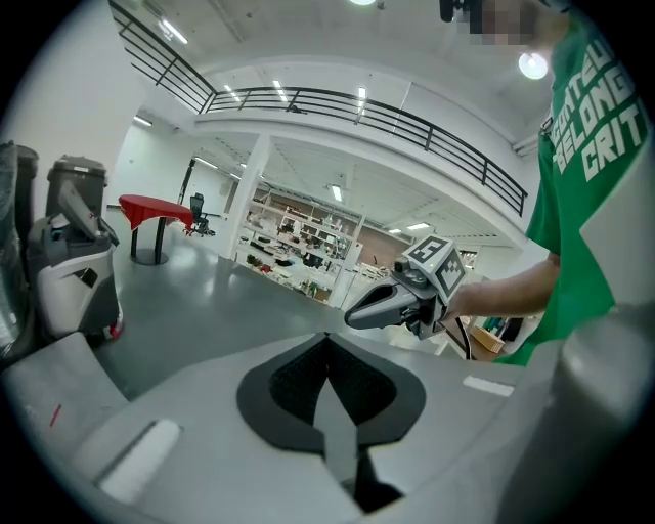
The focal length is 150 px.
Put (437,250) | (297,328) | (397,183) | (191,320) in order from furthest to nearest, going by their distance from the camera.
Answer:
(397,183)
(297,328)
(191,320)
(437,250)

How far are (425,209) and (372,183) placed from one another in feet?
4.739

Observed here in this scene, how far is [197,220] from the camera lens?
3.725 metres

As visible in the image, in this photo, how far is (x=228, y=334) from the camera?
3.704ft

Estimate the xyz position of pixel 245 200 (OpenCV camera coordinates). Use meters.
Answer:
(-1.390, -1.060, 2.347)

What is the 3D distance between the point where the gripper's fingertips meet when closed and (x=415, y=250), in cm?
20.1

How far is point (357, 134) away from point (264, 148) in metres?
1.556

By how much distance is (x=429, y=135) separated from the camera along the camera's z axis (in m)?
1.959

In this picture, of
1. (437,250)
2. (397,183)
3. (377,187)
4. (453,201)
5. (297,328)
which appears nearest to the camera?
(437,250)

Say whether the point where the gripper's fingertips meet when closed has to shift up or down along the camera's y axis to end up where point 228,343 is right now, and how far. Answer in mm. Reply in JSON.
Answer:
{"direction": "down", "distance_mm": 603}

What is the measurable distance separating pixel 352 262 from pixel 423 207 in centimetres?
455.2

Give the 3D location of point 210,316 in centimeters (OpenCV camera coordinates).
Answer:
(-108.5, 50.8, 119.7)

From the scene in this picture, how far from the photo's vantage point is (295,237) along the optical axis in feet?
8.786

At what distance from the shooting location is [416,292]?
0.666 feet

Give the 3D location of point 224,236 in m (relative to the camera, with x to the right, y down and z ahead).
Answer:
(-1.847, -0.460, 2.481)

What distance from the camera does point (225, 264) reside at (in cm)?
238.7

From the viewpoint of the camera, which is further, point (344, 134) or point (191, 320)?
point (344, 134)

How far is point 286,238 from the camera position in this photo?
250.3 cm

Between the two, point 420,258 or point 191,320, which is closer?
point 420,258

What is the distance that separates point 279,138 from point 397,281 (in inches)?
119.88

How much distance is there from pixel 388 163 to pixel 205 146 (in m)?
5.854

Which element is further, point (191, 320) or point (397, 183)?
point (397, 183)

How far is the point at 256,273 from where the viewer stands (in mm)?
2556

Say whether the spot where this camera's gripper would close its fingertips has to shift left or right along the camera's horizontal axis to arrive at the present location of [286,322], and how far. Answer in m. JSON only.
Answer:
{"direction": "left", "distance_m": 0.464}

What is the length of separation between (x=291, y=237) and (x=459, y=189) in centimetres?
291.6

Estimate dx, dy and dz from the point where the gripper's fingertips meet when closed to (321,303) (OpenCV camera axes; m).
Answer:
(-0.091, 0.612, 2.337)

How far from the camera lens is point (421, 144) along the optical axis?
6.661ft
